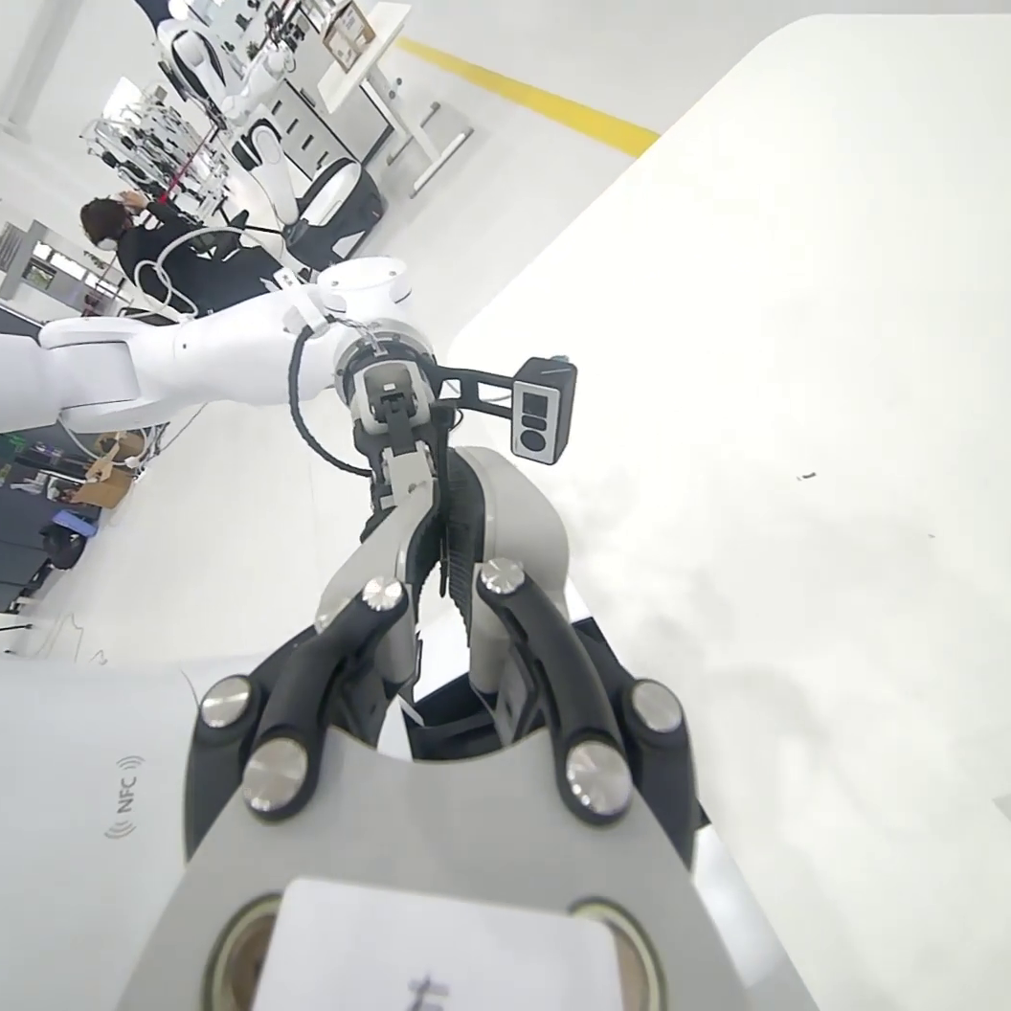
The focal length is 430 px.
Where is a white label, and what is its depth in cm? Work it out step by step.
Position in the image: (345, 946)
Edges: (271, 944), (613, 944)
Span in the image = 613 - 271 = 342 px
Physical span: about 3.6 cm
Distance from the camera = focal length * physical span / span in the image = 430 * 3.6 / 342 = 4.5 cm
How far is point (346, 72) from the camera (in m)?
2.25
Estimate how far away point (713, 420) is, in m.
0.41
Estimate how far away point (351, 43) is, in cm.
218.4
